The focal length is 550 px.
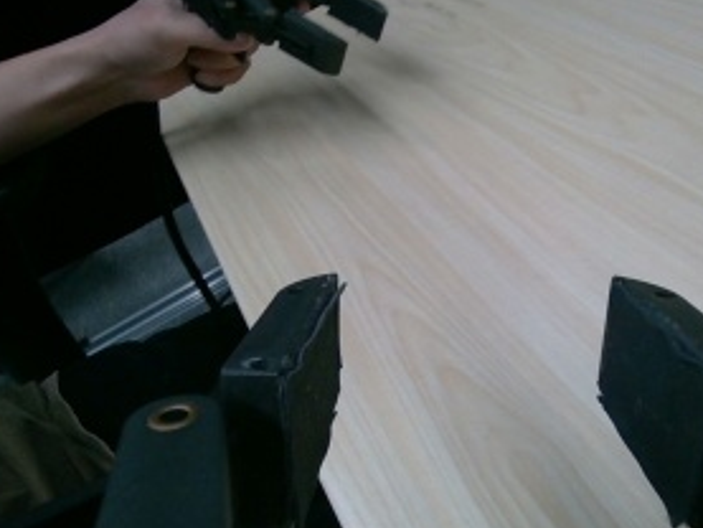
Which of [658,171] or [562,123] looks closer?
[658,171]

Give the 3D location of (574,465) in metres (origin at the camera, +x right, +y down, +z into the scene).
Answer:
(0.084, 0.076, 0.197)

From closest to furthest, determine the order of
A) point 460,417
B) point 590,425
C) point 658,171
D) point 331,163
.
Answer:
point 590,425 < point 460,417 < point 658,171 < point 331,163

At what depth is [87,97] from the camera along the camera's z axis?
0.430m

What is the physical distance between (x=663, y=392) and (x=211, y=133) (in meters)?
0.442

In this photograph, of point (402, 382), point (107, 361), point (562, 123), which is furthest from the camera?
point (107, 361)

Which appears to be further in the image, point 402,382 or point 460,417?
point 402,382

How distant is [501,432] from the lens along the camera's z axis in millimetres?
216

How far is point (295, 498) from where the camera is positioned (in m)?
0.076

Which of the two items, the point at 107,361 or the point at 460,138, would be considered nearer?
the point at 460,138

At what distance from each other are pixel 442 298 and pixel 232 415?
20.8 cm

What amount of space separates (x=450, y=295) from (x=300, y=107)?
24.3 centimetres

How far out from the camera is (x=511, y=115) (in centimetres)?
34.9

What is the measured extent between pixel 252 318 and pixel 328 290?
21.8cm

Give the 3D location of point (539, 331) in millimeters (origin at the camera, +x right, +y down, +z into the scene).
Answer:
(85, 30, 240)

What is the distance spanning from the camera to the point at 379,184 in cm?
35.1

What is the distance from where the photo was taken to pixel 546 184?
29.8 cm

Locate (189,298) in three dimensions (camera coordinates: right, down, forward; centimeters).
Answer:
(-38.6, 8.4, 138.1)

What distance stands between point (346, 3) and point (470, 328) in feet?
0.811

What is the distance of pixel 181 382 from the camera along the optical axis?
39.7 centimetres

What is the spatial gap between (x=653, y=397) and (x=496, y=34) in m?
0.404

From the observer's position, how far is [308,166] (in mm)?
390

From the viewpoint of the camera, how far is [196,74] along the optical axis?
43.0 centimetres
